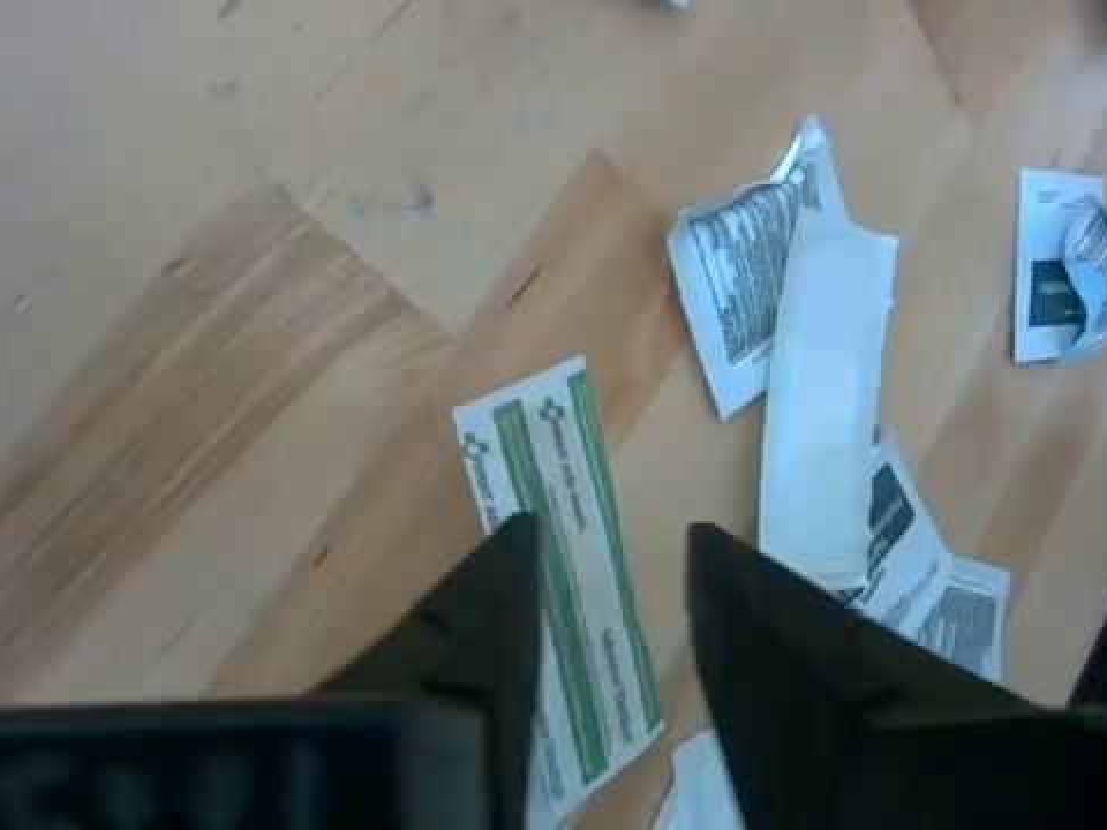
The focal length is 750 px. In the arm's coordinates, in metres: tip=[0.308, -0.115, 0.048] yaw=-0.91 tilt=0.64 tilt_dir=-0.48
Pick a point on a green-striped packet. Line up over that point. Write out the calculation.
Green-striped packet: pixel (531, 441)
Going straight down, the gripper lands at: (492, 506)
Gap right in the picture ≈ 0.009 m
Gap up in the picture ≈ 0.012 m
Picture right, in the arm's axes = (cos(yaw), sin(yaw)) = (cos(-0.91), sin(-0.91)) = (0.614, -0.790)
Picture up, in the arm's axes = (-sin(yaw), cos(yaw)) = (0.790, 0.614)
Move = gap right * picture right + gap up * picture up = 0.009 * (0.614, -0.790) + 0.012 * (0.790, 0.614) = (0.015, 0.000) m
Goal = tip + move = (0.308, -0.115) + (0.015, 0.000) = (0.323, -0.115) m
Length of the move = sqrt(0.015^2 + 0.000^2) = 0.015 m
Lined up before the move (within 0.02 m)? 0.015 < 0.02, so yes
